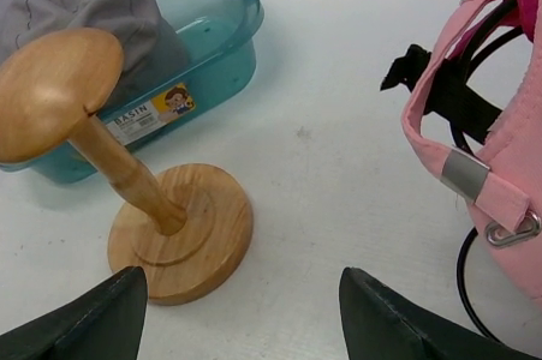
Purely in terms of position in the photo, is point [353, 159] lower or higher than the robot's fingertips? Higher.
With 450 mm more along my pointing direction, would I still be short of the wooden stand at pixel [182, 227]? No.
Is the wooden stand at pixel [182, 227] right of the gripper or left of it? Left.
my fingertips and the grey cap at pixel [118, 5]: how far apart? 429 mm.
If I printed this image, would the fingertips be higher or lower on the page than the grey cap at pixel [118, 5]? Lower.
